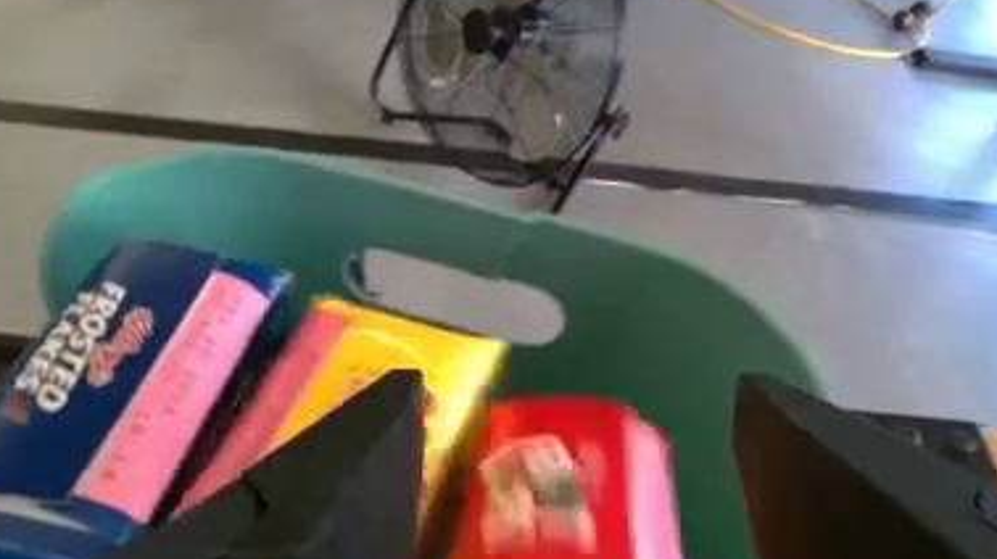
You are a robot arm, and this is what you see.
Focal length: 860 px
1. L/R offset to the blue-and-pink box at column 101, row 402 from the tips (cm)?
left: 8.2 centimeters
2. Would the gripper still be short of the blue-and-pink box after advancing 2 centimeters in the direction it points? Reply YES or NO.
YES
